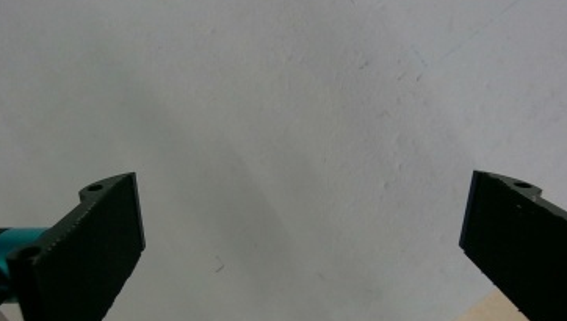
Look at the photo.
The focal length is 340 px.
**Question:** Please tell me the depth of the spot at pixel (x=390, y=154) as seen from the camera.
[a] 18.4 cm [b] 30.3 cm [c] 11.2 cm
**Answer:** [a] 18.4 cm

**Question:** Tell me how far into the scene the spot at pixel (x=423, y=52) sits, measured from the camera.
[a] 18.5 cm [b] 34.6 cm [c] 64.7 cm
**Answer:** [a] 18.5 cm

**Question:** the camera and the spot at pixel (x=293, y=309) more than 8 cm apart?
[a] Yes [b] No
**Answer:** [a] Yes

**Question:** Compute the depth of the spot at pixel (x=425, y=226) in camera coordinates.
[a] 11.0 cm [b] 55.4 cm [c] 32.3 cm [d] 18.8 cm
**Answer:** [d] 18.8 cm

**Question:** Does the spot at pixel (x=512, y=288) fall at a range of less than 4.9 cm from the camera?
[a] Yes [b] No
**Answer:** [b] No

